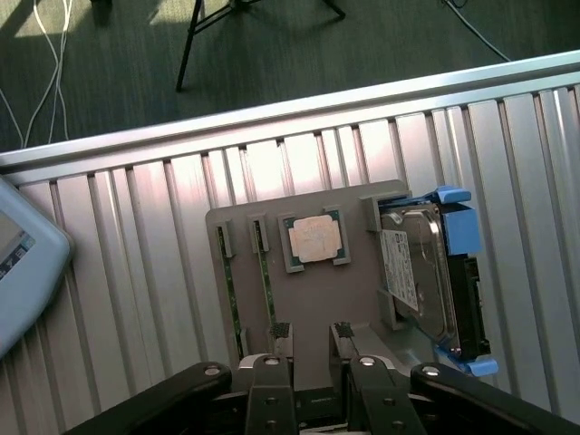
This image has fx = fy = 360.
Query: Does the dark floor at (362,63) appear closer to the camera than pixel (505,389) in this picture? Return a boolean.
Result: false
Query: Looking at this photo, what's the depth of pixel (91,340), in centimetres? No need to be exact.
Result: around 37 centimetres
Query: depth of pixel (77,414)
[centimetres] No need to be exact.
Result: around 37 centimetres
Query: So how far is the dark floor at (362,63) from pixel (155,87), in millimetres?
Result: around 695 millimetres
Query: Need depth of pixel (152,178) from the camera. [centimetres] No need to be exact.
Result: around 37 centimetres
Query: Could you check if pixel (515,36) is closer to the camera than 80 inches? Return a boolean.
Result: true
